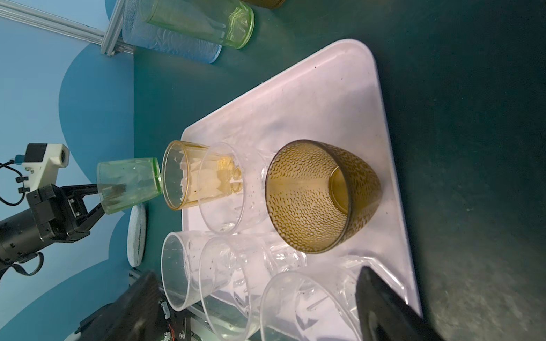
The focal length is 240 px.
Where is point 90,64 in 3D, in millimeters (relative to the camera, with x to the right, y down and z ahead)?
(-603, -326, 695)

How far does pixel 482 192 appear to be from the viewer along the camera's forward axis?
0.563 feet

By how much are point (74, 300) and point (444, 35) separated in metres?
0.920

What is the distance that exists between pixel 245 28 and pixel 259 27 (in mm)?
20

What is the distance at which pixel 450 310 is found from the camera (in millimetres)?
187

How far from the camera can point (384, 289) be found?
0.286ft

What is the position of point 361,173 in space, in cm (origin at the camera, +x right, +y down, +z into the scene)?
(5.9, 0.1, 16.7)

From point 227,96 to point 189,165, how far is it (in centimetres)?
14.6

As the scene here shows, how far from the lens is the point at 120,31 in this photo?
2.216 feet

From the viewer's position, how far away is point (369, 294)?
0.308 feet

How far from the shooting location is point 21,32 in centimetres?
57.8

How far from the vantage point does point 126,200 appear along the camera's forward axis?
0.331 metres

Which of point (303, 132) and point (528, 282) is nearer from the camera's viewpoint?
point (528, 282)

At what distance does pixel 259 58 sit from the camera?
318mm

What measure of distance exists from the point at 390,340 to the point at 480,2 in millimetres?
205

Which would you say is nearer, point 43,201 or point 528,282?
point 528,282

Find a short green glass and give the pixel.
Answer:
(128, 184)

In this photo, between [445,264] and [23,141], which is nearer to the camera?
[445,264]
